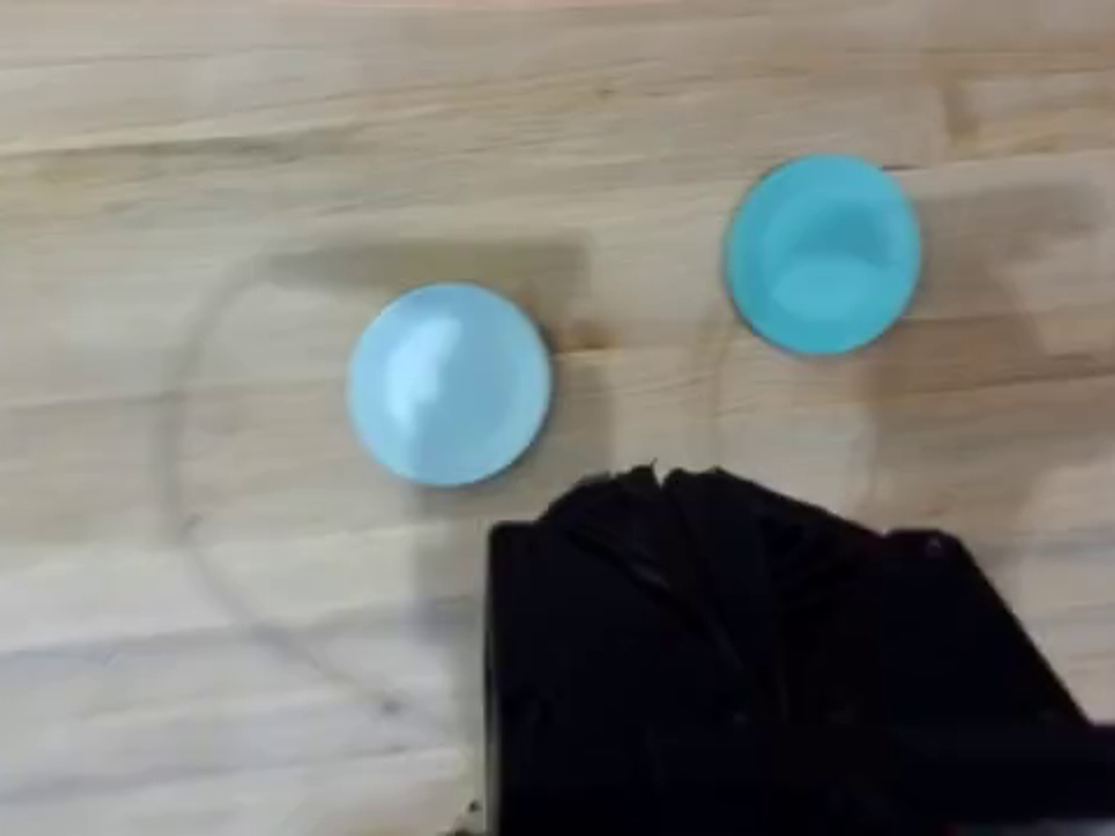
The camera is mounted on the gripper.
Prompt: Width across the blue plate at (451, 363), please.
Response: 11.7 cm

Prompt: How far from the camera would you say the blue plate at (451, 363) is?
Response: 49.1 cm

